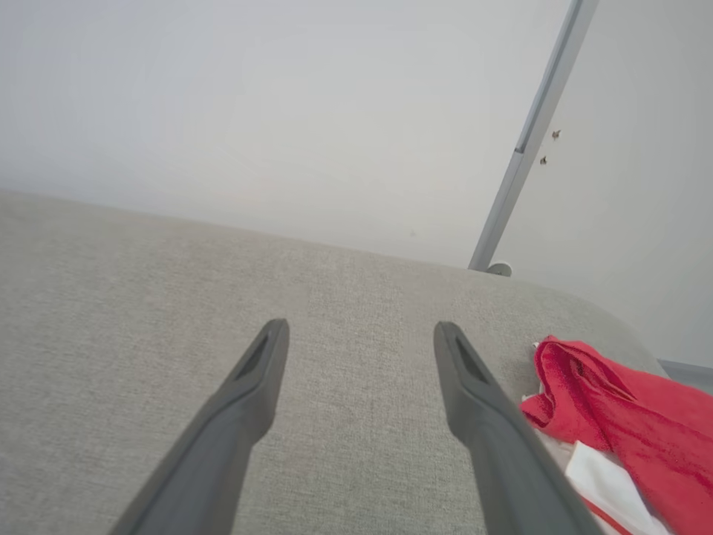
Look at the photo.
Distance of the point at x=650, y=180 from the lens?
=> 56.8 cm.
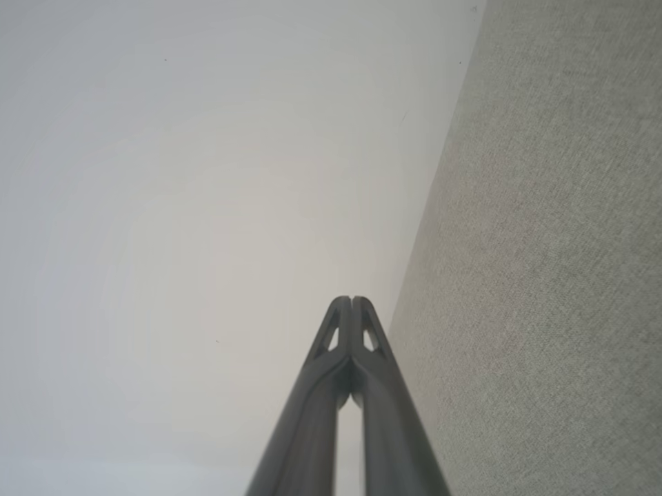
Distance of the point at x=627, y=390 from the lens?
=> 12.5 cm.
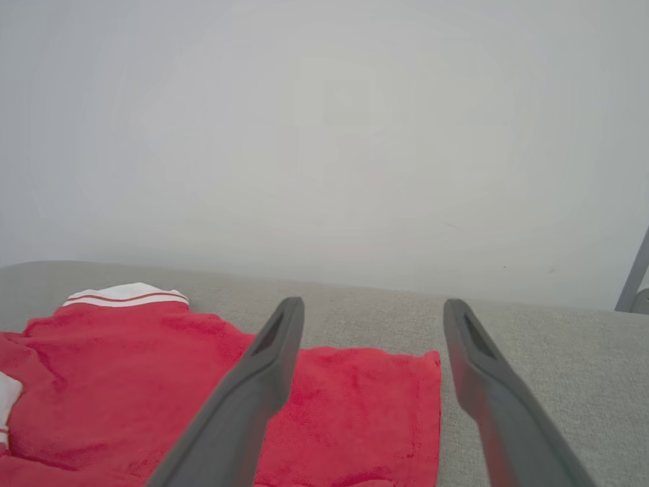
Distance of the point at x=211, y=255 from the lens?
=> 63.4 cm.
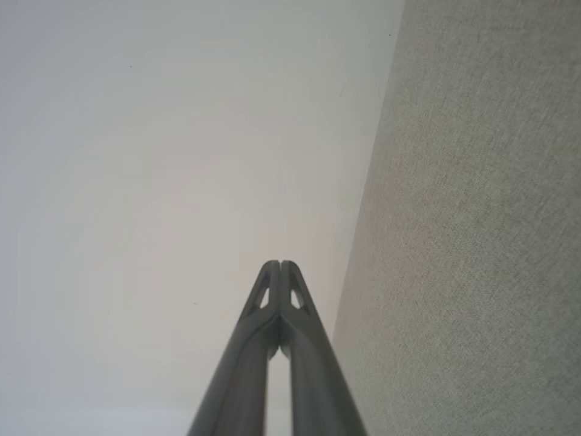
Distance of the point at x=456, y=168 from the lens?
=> 19.6 cm.
